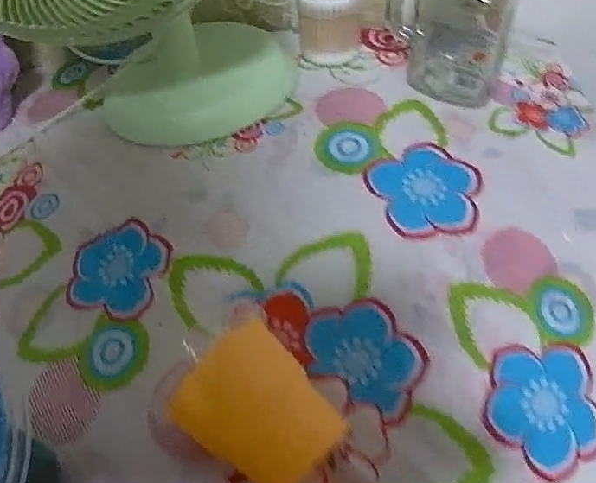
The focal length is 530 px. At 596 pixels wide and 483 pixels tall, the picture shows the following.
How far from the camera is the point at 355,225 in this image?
1.190 feet

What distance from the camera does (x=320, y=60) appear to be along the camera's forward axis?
481mm

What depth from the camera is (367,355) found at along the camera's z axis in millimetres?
304

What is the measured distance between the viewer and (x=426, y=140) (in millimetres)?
412

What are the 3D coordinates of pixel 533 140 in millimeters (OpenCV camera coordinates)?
(193, -92, 410)

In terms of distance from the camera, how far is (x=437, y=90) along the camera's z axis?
1.418 feet

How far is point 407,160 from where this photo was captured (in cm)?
39.9

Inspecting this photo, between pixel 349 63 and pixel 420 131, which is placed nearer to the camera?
pixel 420 131

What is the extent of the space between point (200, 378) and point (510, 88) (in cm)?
38.7

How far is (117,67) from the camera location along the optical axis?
0.513 meters

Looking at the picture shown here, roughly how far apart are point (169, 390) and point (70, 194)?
7.93 inches

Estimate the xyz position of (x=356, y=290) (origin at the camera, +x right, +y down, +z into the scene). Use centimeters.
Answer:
(3.7, 3.1, 33.1)

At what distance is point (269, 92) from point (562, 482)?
36.6 centimetres

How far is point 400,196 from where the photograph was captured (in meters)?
0.377

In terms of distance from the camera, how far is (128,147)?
0.435 metres

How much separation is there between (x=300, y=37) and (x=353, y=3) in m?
0.068

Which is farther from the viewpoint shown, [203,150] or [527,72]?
[527,72]

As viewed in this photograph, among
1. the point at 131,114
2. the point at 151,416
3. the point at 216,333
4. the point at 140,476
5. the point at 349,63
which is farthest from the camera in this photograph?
the point at 349,63

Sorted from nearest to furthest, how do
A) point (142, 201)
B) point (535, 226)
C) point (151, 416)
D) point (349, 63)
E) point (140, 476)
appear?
point (140, 476) < point (151, 416) < point (535, 226) < point (142, 201) < point (349, 63)

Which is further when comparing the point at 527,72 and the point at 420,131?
the point at 527,72

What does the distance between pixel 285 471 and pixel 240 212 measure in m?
0.201

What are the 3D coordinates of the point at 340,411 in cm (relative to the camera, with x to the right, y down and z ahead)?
(2.4, 9.4, 28.5)
